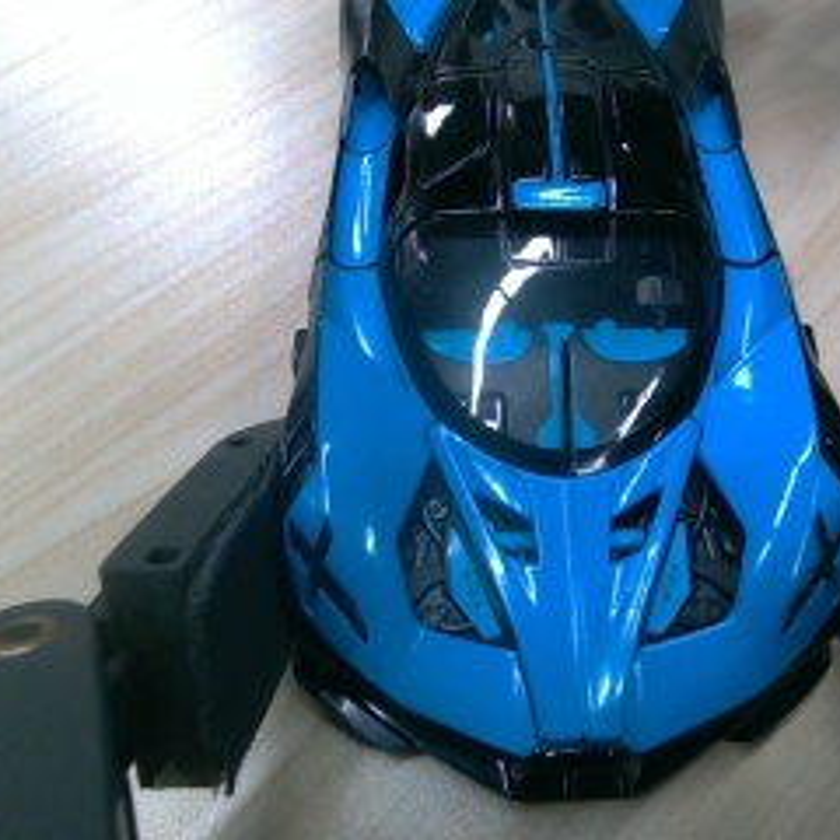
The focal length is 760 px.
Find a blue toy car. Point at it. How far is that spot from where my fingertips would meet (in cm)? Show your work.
Where the fingertips would meet: at (552, 470), depth ~ 11.4 cm
Blue toy car: at (572, 526), depth ~ 7.7 cm
Ahead = object depth - fingertip depth = 7.7 - 11.4 = -3.7 cm
Right of the fingertips ~ -0.1 cm
Down from the fingertips ~ 0.3 cm
Straight-line distance = sqrt(ahead**2 + right**2 + down**2) = sqrt((-3.7)**2 + (-0.1)**2 + 0.3**2) = 3.7 cm
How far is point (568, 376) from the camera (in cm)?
8.3
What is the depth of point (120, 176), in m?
0.146
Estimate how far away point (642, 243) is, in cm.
8.7
